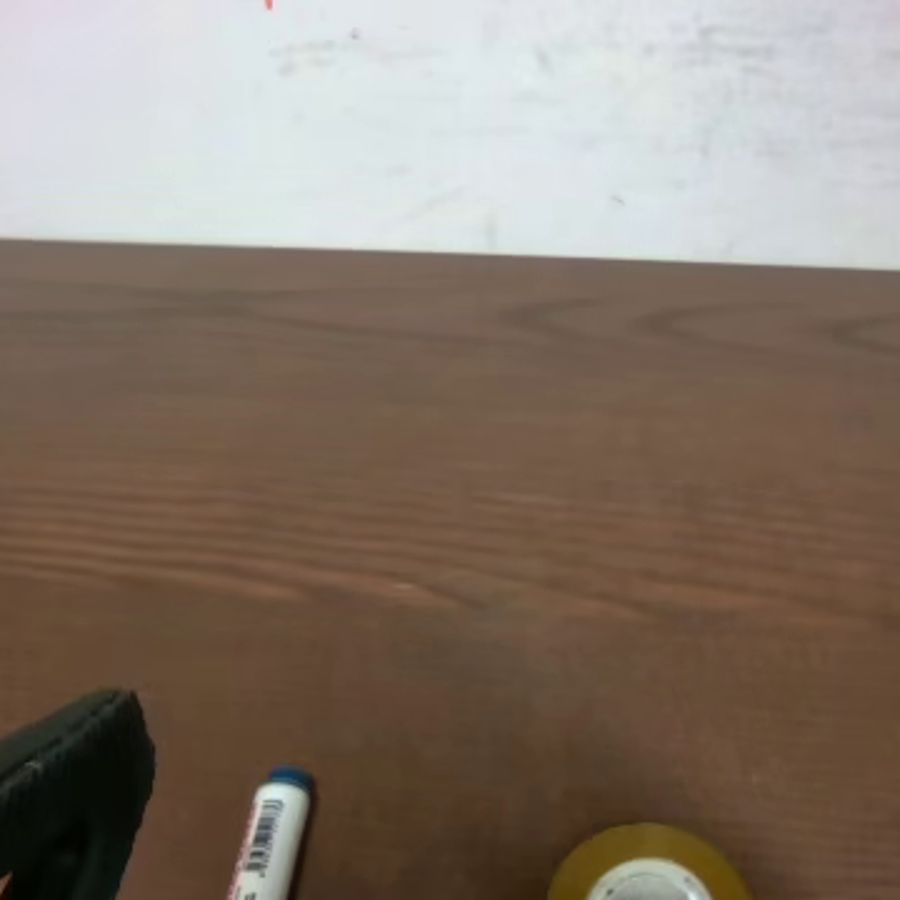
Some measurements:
Input: Does a rightward nudge carry the tape roll toward the centre or away from the centre of the image?
Output: away from the centre
Input: If the tape roll shifted slightly left in the frame, would the horizontal distance between the tape roll and the blue cap at (288, 776) shrink?
Output: yes
Input: Which half of the picture would contain the blue cap at (288, 776), left or right, after a flip that keeps the top and bottom edges where they are?
Output: right
